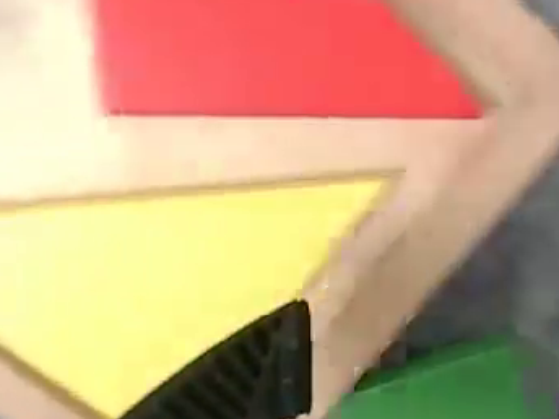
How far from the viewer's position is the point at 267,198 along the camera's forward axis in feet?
0.470

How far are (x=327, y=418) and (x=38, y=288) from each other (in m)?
0.063

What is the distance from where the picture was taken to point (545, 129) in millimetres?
131

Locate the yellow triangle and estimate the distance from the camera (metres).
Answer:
(111, 268), 0.148 metres

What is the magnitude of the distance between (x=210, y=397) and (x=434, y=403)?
5.6cm

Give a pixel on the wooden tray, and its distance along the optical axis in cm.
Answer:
(517, 90), 13.1 cm

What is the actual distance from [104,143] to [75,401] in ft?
0.168

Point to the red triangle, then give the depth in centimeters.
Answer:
(225, 0), 13.4 centimeters

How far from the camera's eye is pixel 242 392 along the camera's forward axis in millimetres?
107

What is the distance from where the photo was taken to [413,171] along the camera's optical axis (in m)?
0.143

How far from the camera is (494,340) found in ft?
0.472

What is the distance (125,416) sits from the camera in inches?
3.88

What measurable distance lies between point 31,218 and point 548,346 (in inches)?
4.17

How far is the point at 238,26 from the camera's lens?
0.441 ft

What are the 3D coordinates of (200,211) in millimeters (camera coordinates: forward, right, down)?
(145, -15, 0)

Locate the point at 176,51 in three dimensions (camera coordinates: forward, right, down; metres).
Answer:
(0.136, -0.018, -0.029)

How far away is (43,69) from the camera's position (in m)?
0.142
